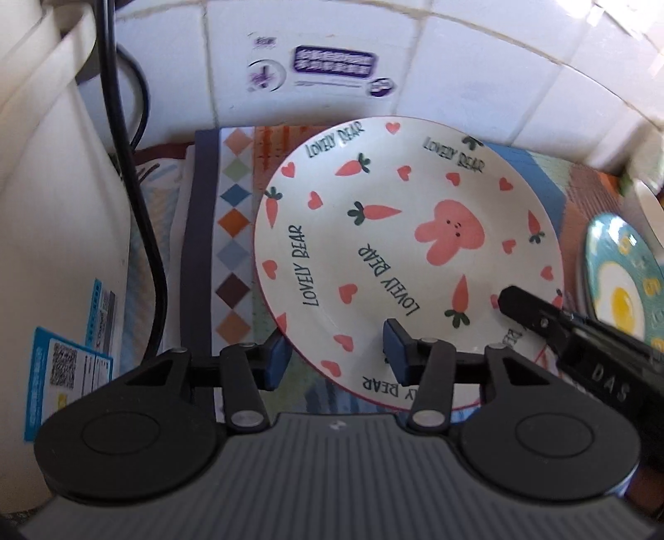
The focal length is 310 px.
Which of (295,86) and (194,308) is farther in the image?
(295,86)

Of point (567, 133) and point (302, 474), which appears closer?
point (302, 474)

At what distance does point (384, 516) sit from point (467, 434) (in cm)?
2.6

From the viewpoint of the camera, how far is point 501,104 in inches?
9.99

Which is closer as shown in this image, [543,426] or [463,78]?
[543,426]

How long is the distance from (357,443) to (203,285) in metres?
0.168

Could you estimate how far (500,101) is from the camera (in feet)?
0.821

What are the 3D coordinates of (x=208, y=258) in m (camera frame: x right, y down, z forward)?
(-0.087, -0.007, 0.202)

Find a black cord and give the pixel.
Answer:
[137, 187]

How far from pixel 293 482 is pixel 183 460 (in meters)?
0.022

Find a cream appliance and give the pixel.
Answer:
(46, 208)

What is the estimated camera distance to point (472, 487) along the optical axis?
0.137ft

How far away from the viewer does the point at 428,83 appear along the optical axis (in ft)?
0.798

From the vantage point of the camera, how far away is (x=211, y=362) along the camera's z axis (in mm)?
89

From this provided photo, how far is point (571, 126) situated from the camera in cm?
25.7

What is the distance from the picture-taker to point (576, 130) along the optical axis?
0.260 metres

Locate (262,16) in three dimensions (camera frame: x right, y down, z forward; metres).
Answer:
(-0.057, -0.200, 0.181)

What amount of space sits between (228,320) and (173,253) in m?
0.067

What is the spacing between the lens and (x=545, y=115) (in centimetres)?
25.4
